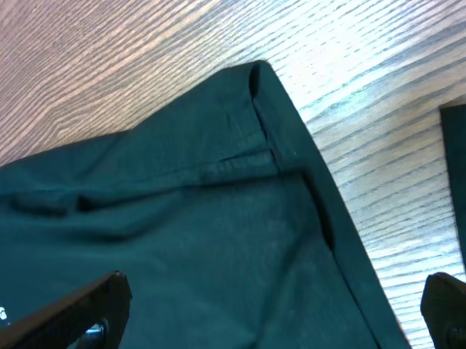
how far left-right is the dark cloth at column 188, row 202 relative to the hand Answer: Left by 7.4 cm
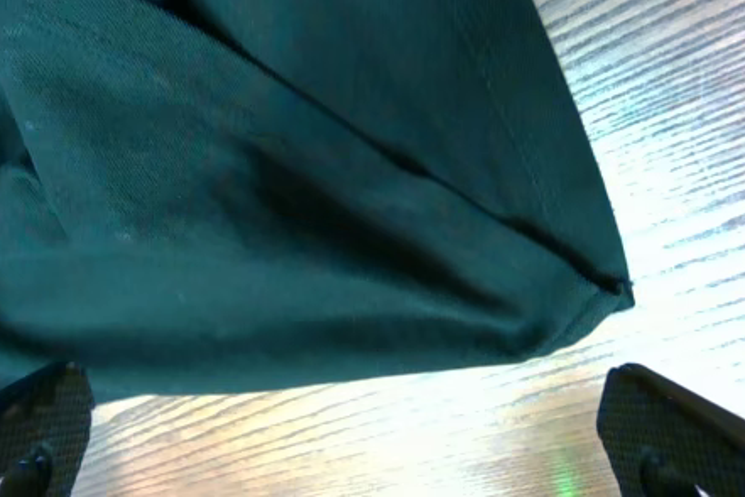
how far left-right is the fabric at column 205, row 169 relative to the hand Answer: Left by 4.6 cm
